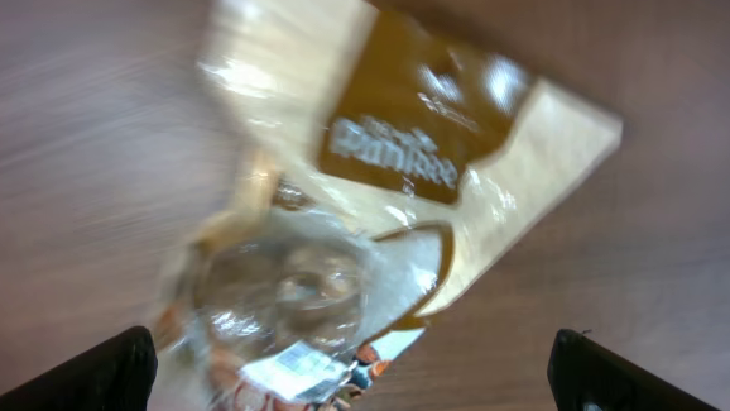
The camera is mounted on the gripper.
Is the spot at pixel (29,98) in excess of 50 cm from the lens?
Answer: No.
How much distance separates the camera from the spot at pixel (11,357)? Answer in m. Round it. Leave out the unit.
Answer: 0.24
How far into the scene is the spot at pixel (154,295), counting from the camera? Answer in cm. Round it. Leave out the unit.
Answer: 22
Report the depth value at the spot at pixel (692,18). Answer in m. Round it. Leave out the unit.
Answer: 0.16
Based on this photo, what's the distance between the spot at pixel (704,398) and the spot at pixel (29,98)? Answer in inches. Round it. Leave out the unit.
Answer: 14
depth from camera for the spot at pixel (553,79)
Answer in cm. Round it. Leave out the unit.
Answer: 17
